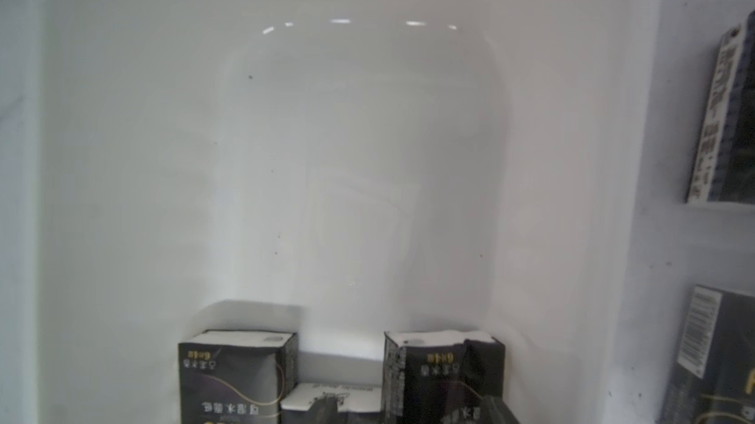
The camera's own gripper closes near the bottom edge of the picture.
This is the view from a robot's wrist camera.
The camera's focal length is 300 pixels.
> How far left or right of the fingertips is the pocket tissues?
7.5 centimeters to the left
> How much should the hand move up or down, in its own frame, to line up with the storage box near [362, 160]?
5.8 centimeters up
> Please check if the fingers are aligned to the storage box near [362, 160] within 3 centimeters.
no
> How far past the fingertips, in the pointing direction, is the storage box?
7.7 centimeters
